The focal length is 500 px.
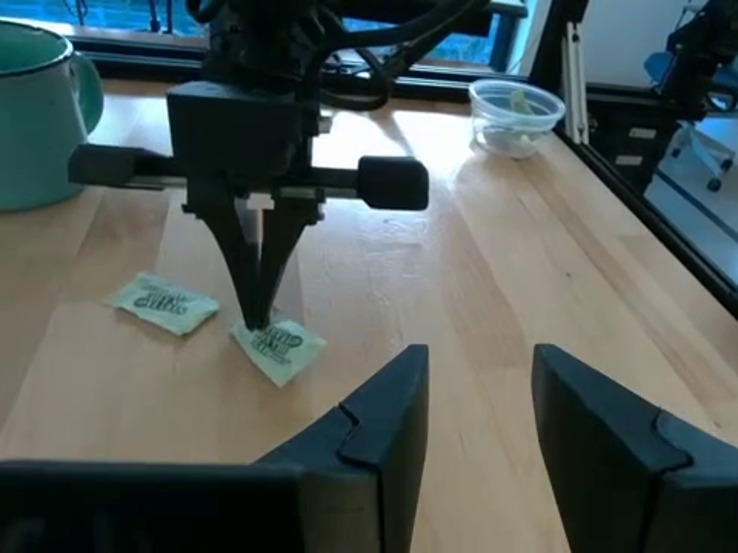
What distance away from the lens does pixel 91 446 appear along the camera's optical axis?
0.789 feet

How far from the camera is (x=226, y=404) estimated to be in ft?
0.864

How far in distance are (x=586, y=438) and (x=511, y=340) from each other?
10.04 inches

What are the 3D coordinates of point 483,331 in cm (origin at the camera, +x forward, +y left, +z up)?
(32.2, -7.6, -3.6)

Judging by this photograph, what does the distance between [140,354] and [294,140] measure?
0.149 meters

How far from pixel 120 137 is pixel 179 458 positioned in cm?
34.1

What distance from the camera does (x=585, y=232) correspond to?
1.413 feet

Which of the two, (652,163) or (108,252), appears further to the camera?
(652,163)

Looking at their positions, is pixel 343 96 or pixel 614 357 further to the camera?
pixel 343 96

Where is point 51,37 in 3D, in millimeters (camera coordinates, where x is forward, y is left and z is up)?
(366, 218, 165)

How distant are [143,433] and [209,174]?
0.423 ft

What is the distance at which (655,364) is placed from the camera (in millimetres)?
312

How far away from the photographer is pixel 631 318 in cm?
34.6

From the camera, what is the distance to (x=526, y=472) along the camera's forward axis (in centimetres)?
24.5

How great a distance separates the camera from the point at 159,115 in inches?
20.20

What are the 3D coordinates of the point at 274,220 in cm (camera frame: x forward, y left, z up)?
(27.2, 4.9, 3.0)

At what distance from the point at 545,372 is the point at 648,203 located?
0.474 metres

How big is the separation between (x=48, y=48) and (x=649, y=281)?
47.8 centimetres

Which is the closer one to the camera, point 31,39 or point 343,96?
point 31,39

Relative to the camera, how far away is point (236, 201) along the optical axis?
0.266m

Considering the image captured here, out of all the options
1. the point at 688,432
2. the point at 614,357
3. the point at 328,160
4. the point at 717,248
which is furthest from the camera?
the point at 717,248

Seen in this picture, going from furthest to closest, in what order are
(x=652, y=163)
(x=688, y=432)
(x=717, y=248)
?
(x=717, y=248) → (x=652, y=163) → (x=688, y=432)

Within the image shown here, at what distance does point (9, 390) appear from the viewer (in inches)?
10.23
